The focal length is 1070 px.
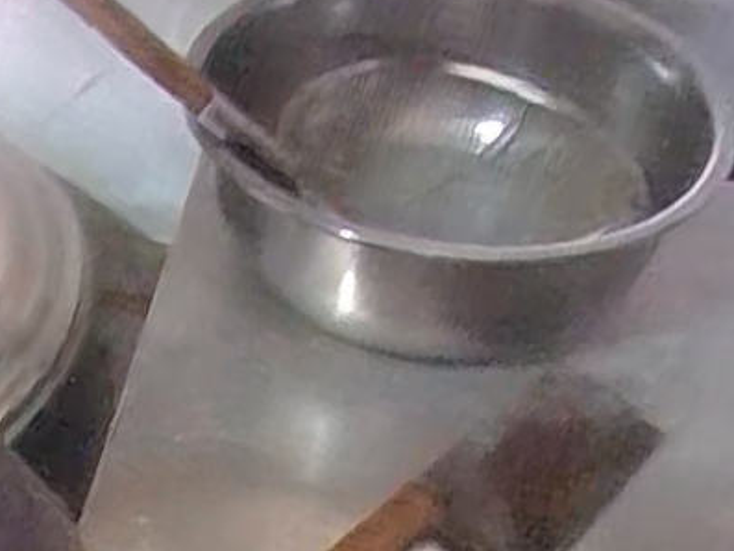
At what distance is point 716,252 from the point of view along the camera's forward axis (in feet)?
3.034

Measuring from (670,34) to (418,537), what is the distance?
0.473 metres

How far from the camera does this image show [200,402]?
2.359ft

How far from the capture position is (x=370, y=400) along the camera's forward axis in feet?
2.404

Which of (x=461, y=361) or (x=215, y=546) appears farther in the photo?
(x=461, y=361)

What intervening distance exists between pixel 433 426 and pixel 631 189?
28.3cm

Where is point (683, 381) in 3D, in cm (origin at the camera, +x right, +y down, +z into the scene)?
(21.8, 7.6, 78.1)

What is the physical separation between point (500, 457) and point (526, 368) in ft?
0.270

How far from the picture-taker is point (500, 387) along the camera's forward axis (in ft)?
2.418

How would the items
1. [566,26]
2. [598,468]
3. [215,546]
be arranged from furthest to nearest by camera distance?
[566,26] → [598,468] → [215,546]

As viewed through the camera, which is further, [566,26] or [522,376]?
[566,26]

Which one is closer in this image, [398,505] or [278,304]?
[398,505]

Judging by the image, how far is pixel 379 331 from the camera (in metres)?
0.737

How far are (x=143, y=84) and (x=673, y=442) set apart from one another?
0.533 m

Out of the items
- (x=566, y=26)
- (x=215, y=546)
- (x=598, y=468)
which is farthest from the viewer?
(x=566, y=26)

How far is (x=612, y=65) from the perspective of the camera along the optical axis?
0.918m

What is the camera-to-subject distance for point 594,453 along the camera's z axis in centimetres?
71.8

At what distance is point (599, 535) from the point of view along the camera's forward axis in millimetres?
673

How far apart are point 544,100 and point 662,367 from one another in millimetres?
238

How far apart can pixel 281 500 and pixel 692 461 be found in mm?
277

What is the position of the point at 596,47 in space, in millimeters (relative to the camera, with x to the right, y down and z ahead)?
(182, -183, 921)

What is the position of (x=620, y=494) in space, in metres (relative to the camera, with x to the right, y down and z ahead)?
(0.159, 0.140, 0.697)

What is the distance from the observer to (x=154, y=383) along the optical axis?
2.388ft
